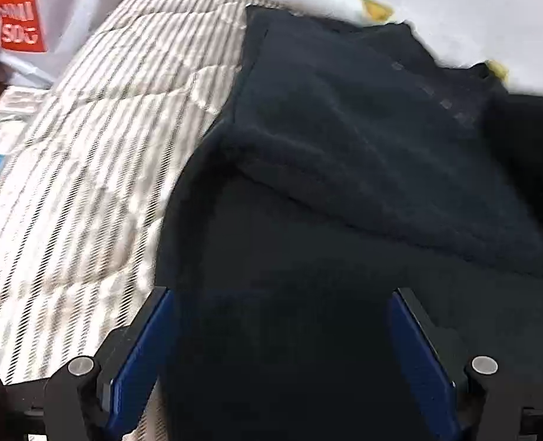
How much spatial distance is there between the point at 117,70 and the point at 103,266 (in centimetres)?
16.3

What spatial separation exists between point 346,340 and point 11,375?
0.167 metres

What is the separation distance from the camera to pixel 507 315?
0.231 meters

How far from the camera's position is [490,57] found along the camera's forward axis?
1.567 ft

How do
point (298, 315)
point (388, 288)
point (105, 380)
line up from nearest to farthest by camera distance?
point (105, 380), point (298, 315), point (388, 288)

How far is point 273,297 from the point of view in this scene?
0.183m

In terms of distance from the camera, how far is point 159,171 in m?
0.208

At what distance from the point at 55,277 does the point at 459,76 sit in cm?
49.4

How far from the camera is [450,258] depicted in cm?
24.1

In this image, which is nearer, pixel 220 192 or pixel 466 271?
pixel 220 192

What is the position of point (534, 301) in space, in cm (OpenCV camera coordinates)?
(22.4, 7.3, 24.6)

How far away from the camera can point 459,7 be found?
42.1 cm

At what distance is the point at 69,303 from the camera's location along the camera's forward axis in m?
0.148

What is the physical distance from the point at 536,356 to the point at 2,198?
385mm

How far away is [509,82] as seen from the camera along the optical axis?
0.469m

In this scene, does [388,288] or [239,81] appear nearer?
[388,288]

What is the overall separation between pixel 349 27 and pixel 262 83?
221mm

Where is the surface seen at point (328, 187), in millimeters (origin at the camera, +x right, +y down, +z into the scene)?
(35, -20, 217)

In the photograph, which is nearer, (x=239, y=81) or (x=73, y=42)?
(x=239, y=81)

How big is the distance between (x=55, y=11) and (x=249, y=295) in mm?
400

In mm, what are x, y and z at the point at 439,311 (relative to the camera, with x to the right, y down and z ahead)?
(109, 61, 215)

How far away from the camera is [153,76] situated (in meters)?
0.253

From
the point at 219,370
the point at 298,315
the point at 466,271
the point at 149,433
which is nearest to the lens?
the point at 149,433
